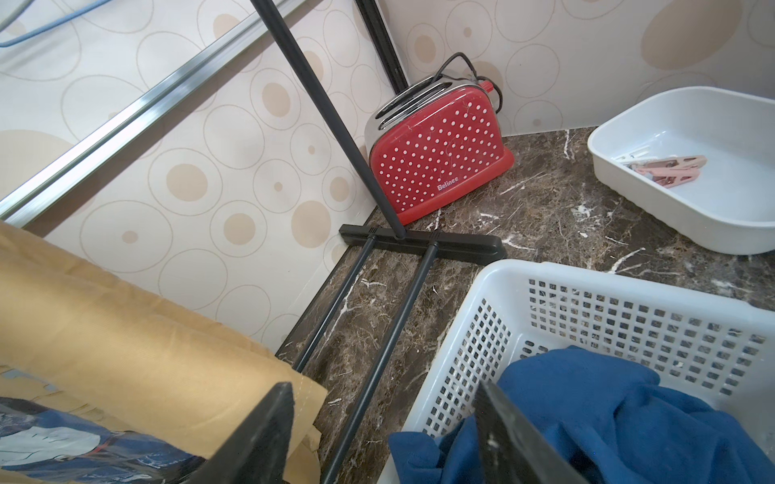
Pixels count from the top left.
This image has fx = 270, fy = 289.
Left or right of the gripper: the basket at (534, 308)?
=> right
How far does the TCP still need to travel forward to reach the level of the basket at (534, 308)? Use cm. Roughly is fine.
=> 20 cm
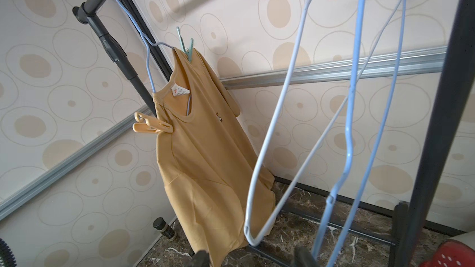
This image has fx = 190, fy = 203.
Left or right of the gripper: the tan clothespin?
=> left
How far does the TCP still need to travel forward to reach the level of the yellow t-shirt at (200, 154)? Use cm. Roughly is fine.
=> 24 cm
